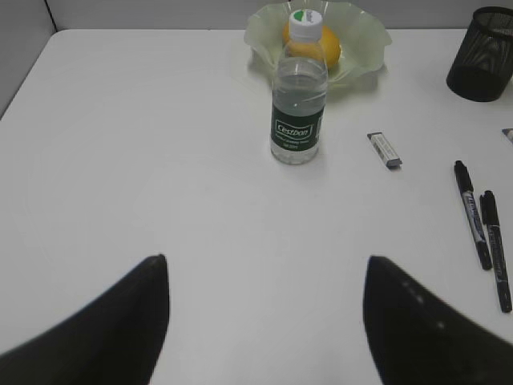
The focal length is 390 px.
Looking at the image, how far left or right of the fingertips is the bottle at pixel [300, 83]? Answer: Right: 3.9 centimeters.
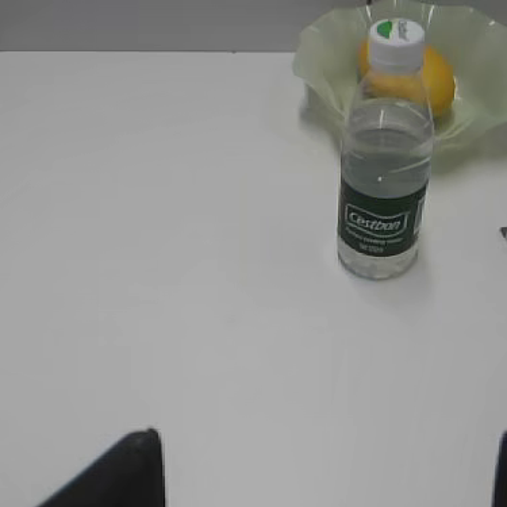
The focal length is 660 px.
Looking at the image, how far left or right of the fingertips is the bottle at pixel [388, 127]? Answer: Right: 4.1 centimeters.
